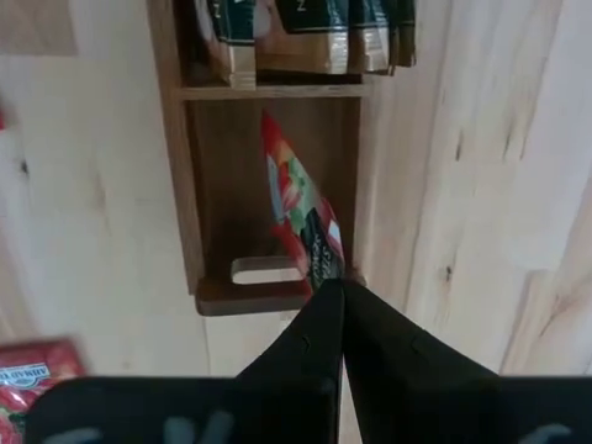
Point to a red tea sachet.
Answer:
[299,215]

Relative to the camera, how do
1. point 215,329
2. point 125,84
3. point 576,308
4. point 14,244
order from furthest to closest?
1. point 576,308
2. point 215,329
3. point 14,244
4. point 125,84

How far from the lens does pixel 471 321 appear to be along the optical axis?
0.257 meters

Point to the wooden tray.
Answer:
(231,185)

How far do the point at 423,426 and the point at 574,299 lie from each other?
0.269m

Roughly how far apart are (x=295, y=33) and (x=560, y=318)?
0.259 metres

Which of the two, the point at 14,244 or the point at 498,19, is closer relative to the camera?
the point at 498,19

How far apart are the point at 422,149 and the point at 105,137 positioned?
0.510 feet

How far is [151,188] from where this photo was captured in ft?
0.655

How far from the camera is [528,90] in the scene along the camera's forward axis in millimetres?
199

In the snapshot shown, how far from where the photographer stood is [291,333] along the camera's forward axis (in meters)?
0.073

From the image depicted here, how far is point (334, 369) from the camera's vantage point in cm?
6.1

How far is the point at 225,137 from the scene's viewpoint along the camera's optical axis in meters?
0.188

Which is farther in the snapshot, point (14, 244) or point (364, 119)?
point (14, 244)

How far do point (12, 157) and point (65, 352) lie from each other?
0.377 ft

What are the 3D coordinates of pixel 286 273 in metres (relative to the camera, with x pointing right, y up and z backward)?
(-0.004, -0.024, -0.187)

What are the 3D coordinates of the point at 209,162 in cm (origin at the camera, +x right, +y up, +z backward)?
(-4.1, 2.8, -19.1)

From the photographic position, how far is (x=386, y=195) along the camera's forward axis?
21.5 centimetres

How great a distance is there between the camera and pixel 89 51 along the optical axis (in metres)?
0.172
